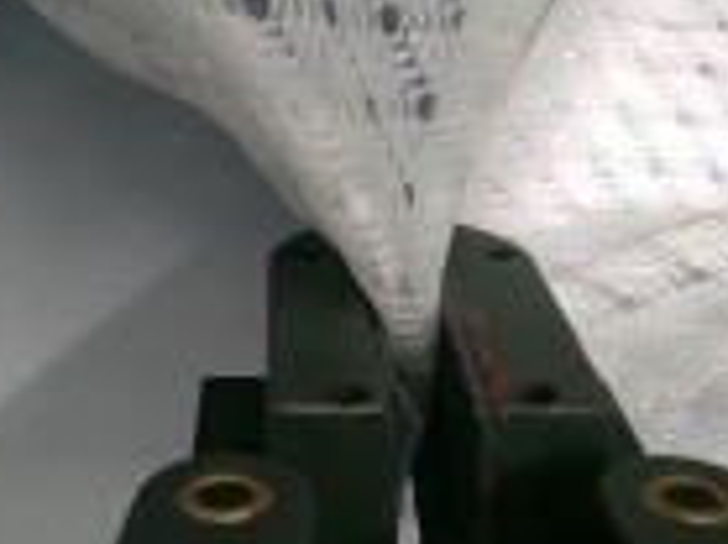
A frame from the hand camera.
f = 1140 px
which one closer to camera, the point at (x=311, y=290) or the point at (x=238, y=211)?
the point at (x=311, y=290)
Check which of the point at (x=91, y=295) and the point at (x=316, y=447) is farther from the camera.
the point at (x=91, y=295)
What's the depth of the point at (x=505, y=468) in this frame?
2.8 in
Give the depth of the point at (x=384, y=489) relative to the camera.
2.9 in
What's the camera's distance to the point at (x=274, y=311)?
3.3 in
